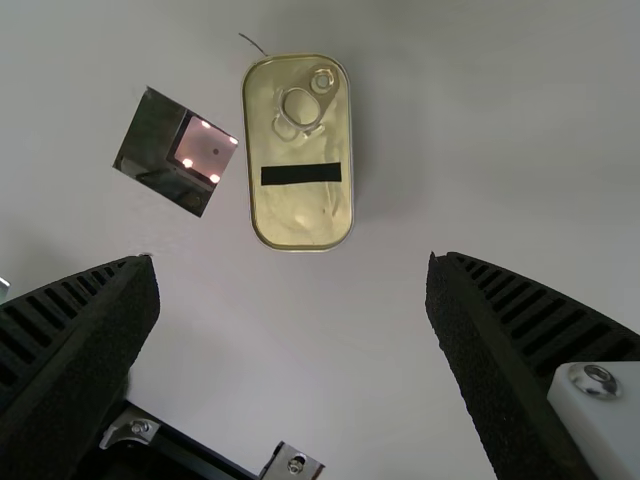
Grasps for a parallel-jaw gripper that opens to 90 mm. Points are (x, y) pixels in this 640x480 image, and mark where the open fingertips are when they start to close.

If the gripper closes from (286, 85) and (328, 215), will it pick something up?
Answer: No

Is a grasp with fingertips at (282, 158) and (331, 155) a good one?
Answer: No

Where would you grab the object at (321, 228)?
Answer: [[242, 160], [374, 153]]

